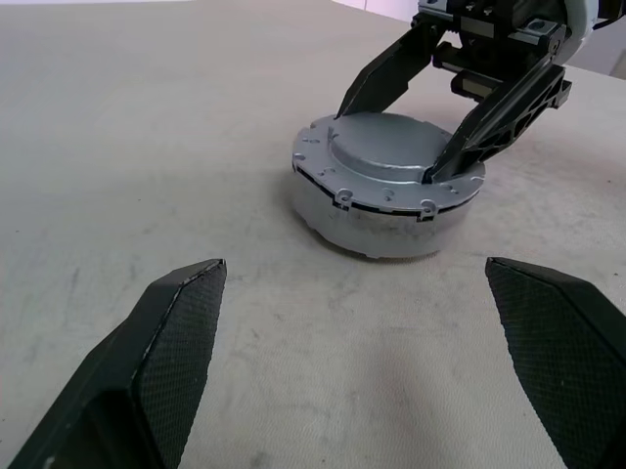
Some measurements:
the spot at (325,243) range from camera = 18.3 centimetres
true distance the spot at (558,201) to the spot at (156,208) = 23.2 centimetres
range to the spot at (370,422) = 12.0 centimetres
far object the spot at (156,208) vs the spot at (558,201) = the spot at (558,201)
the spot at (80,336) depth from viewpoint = 13.6 centimetres
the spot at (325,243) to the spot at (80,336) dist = 10.6 centimetres
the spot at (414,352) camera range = 14.2 centimetres
